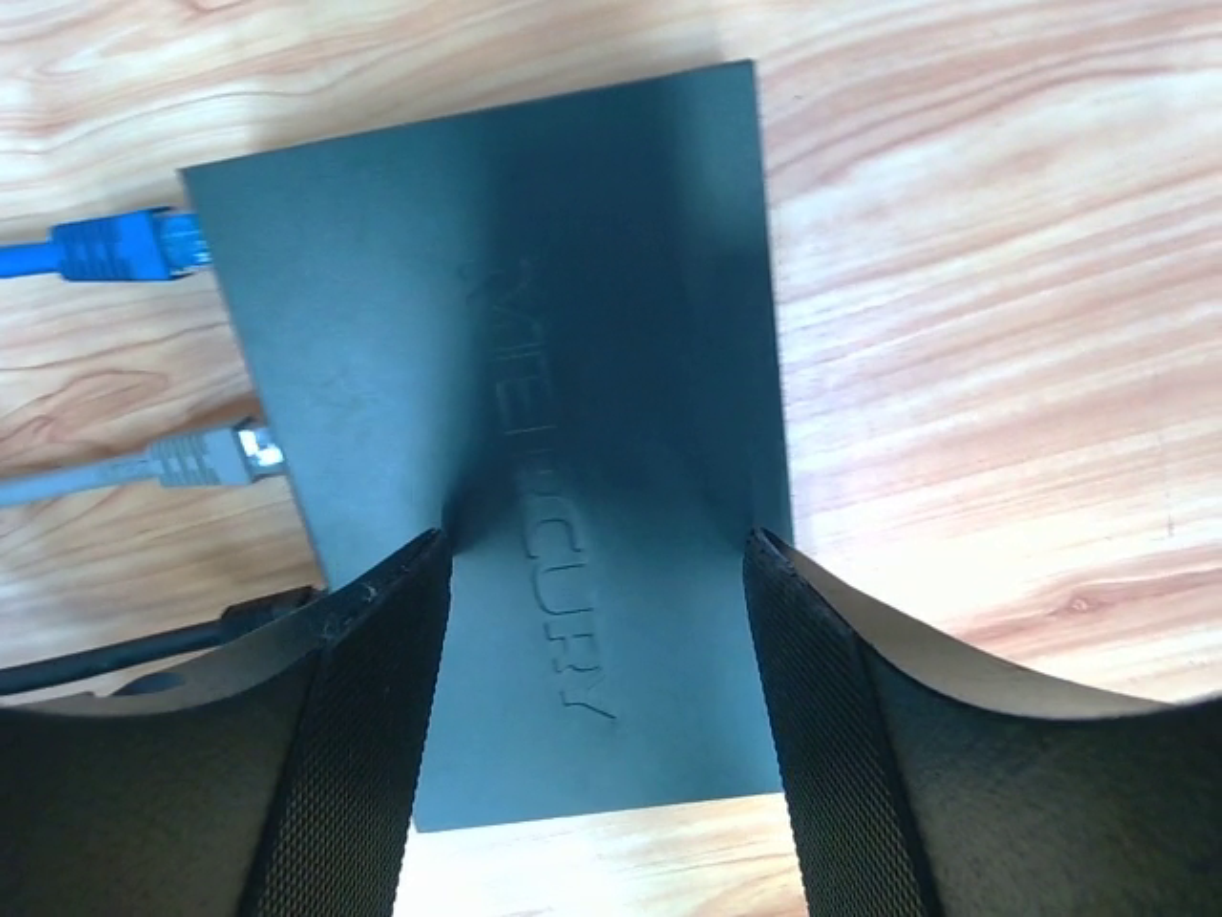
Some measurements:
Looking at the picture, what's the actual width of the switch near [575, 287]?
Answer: 97 millimeters
